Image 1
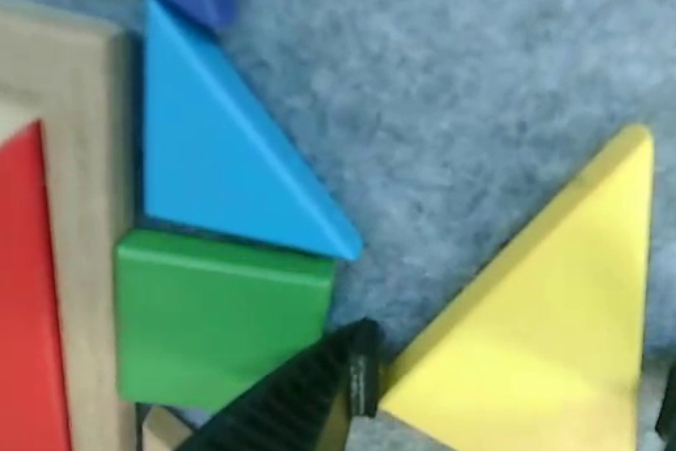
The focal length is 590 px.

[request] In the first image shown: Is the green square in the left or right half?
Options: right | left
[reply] left
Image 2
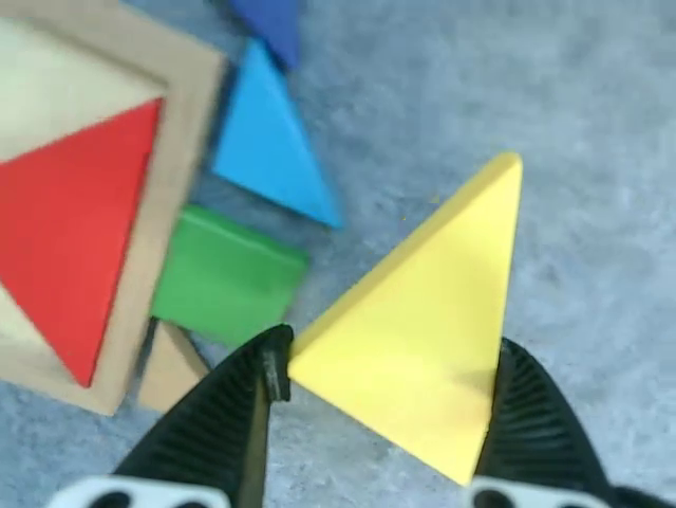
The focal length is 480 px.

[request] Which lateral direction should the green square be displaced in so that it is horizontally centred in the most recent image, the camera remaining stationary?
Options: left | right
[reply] right
